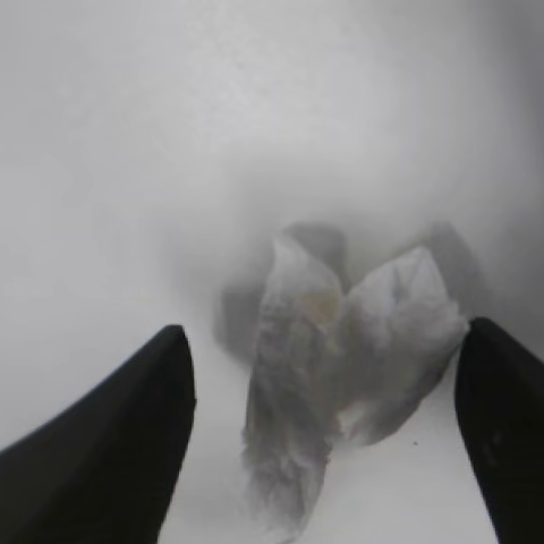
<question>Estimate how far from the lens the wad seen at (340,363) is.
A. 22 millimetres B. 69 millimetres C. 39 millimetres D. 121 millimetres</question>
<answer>D. 121 millimetres</answer>
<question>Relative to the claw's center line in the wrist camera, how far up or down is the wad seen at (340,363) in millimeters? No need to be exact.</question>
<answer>up: 1 millimetre</answer>
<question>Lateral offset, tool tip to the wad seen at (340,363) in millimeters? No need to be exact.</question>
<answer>right: 3 millimetres</answer>
